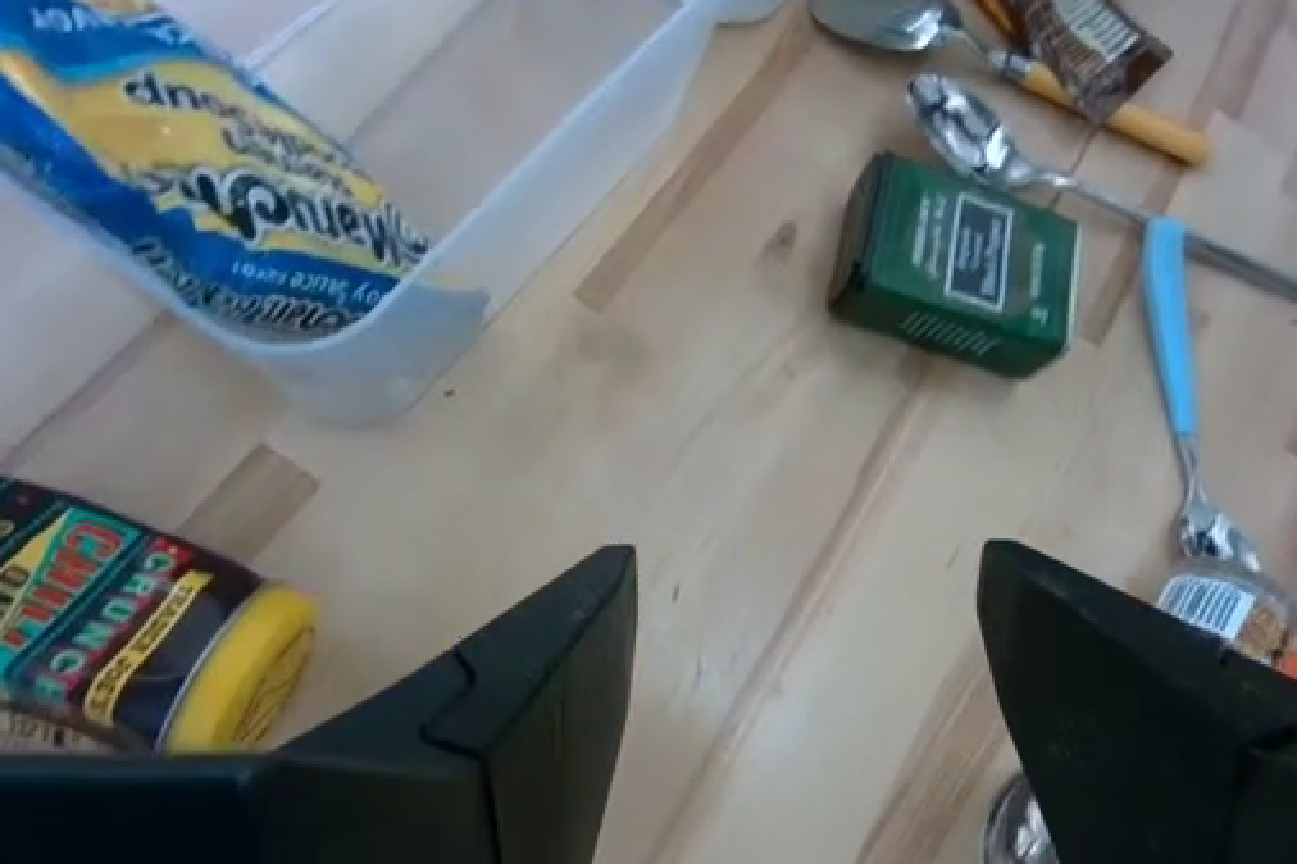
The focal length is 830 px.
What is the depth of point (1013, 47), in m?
0.37
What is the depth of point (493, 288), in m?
0.27
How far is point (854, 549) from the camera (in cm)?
28.2
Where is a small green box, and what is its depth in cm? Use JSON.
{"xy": [957, 265], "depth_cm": 28.9}
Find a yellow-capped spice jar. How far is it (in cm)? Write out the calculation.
Pixel: (85, 601)
Endpoints: (56, 725), (122, 517)
Apparent size = sqrt((122 - 56)^2 + (725 - 517)^2) = 218 px
Physical size: about 4.9 cm
Depth = focal length * physical size / apparent size = 830 * 4.9 / 218 = 18.7 cm
